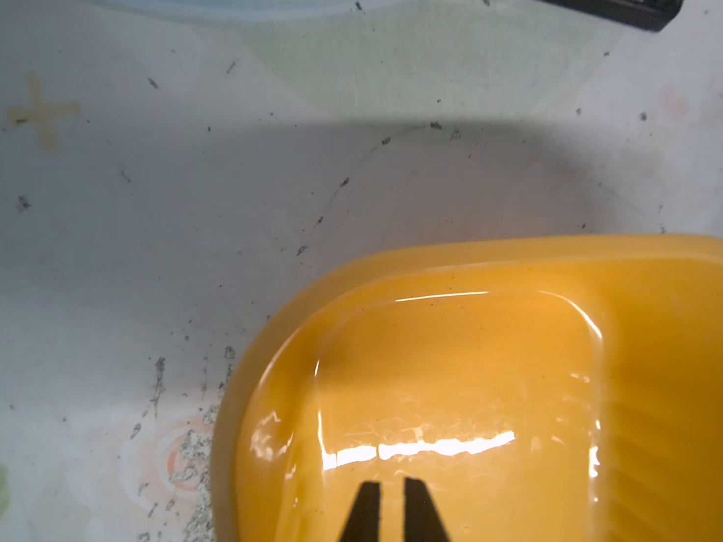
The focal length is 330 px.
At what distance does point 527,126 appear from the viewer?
0.455ft

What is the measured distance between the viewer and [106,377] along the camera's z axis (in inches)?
5.44

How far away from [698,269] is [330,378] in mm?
124

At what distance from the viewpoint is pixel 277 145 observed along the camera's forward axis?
0.136 metres

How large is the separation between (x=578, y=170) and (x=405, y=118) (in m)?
0.079

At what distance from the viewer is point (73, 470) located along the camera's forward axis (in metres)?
0.140

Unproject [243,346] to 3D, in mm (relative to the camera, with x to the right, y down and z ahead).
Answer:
(-47, 30, 139)

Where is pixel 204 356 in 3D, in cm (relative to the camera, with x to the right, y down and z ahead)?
(-6.3, 3.3, 13.9)

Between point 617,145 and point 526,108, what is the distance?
0.149 feet

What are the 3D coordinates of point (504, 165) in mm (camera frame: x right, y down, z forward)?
(61, -41, 139)

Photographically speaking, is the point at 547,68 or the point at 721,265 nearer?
the point at 721,265

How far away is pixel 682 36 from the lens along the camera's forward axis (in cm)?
13.9

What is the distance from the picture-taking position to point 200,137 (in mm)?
135

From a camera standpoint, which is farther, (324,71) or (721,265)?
(324,71)

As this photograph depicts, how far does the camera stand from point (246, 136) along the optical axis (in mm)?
135

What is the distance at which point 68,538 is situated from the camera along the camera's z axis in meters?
0.141

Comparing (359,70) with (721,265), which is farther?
(359,70)

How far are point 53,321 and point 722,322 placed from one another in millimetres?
230

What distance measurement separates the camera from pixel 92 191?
134 mm

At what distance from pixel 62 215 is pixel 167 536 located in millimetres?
129

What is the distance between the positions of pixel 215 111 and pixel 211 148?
0.013 meters
